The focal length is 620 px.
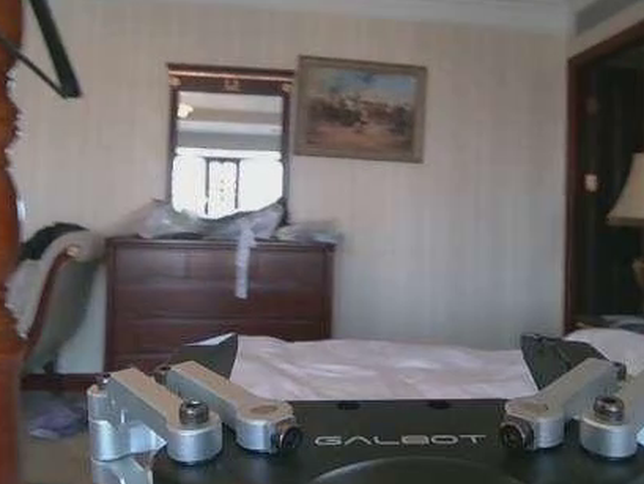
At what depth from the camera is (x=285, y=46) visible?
12.337 feet

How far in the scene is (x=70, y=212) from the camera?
3.64 m

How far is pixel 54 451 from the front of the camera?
8.780 feet

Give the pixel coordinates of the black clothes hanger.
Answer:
(19, 5)

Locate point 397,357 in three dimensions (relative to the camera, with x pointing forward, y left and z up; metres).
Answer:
(1.706, -0.208, -0.312)

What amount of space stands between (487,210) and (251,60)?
5.753 feet

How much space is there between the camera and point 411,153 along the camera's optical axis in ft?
12.68

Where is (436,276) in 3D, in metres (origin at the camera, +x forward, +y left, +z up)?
(3.906, -0.727, -0.216)

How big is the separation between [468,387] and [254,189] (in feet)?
8.27

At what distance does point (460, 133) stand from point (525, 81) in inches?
22.36

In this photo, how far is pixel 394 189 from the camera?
3864 mm

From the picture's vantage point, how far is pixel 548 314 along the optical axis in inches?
157.19

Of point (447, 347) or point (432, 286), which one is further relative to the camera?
point (432, 286)

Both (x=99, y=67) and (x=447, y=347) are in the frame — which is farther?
(x=99, y=67)

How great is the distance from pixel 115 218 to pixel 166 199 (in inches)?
12.35

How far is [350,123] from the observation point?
12.507 feet

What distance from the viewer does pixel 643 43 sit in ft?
10.54
